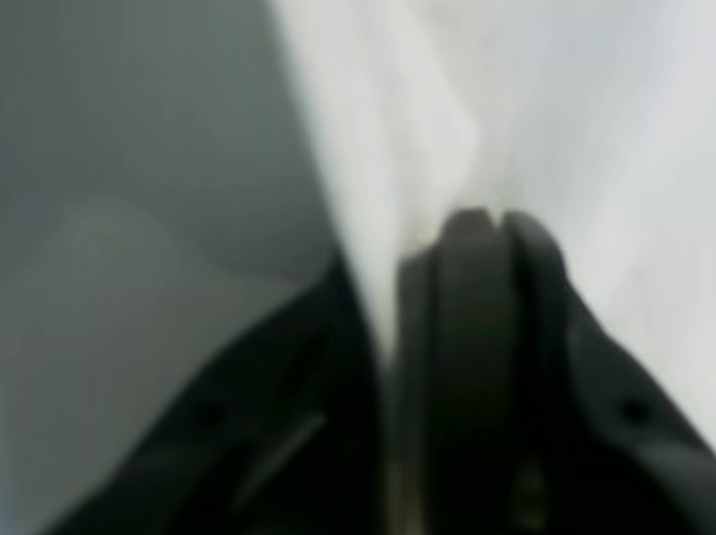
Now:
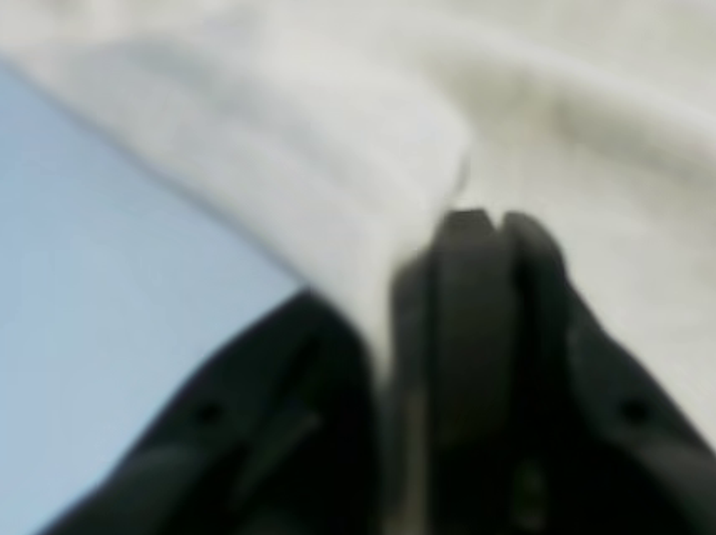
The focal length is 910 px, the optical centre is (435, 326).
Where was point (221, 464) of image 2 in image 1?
on the gripper
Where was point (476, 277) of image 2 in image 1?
on the gripper
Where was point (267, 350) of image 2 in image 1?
on the gripper
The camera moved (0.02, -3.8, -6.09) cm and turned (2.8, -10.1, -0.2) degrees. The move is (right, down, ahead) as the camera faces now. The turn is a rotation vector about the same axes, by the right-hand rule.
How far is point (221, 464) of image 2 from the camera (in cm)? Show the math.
In image 1: it moves with the camera, so can't triangulate
Depth by eye ~ 8.0 cm
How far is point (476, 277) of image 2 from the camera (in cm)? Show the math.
In image 1: it moves with the camera, so can't triangulate
Depth by eye ~ 9.8 cm
